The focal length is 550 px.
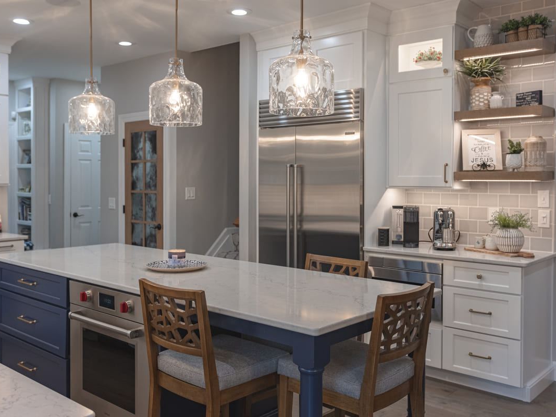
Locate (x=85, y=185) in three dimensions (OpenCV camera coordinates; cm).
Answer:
(-264, -31, 746)

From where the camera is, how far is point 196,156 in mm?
5699

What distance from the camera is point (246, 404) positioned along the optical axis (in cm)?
267

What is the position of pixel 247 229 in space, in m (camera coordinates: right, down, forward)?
(-0.27, 0.19, 4.89)

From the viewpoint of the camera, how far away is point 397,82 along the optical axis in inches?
165

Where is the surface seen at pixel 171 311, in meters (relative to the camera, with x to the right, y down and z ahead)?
(-0.41, 0.39, 2.09)

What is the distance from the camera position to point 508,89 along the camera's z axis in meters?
4.00

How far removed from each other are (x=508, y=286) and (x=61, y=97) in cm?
601

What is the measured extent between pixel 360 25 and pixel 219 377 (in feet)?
9.64

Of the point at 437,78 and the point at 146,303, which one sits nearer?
the point at 146,303

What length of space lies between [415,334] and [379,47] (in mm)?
2678

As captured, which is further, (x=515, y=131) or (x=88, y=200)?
(x=88, y=200)

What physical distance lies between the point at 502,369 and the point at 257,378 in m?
1.99

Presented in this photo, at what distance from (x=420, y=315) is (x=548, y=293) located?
205cm

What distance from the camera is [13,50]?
551 cm

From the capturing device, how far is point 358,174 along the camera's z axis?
4.11m

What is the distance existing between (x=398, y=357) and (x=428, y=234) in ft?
8.13

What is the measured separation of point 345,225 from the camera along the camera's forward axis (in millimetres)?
4193

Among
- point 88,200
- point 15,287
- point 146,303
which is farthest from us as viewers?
point 88,200

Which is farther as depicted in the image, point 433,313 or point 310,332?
point 433,313

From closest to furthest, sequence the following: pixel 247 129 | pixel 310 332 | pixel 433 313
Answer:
pixel 310 332
pixel 433 313
pixel 247 129

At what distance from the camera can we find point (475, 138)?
3995 mm

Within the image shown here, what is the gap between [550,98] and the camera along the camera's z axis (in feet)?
12.4
